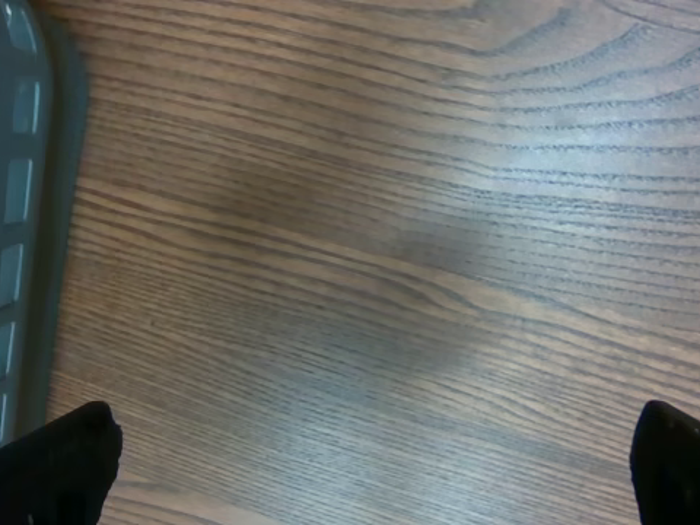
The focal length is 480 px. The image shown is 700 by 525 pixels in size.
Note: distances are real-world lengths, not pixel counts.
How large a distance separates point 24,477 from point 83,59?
0.729 feet

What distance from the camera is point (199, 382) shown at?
0.834ft

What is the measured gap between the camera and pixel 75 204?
24.4 centimetres

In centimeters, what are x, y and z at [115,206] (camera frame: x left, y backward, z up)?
(12.0, -24.2, 2.9)

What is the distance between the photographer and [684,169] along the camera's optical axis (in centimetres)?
20.2

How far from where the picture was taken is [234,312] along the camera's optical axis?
243 millimetres

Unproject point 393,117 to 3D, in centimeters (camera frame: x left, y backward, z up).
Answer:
(-1.9, -21.4, 6.6)

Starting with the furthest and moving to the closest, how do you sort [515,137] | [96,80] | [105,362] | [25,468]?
[105,362] > [96,80] > [515,137] > [25,468]

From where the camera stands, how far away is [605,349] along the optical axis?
221 mm

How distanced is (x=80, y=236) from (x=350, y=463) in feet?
0.61

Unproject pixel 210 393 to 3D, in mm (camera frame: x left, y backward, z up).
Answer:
(75, -254, -70)

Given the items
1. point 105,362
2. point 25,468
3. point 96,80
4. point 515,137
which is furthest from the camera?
point 105,362

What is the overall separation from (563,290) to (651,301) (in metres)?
0.04

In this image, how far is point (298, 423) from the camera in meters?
0.25

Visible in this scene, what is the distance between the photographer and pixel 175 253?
242 millimetres

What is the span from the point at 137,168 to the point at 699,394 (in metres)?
0.29

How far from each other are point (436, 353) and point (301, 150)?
0.12 m

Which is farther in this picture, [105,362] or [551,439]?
[105,362]

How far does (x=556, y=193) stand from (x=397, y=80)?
0.09 meters

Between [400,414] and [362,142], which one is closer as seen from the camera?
[362,142]

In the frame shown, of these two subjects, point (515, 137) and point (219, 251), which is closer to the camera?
point (515, 137)

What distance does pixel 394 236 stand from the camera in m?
0.22

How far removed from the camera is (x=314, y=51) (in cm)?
21.4
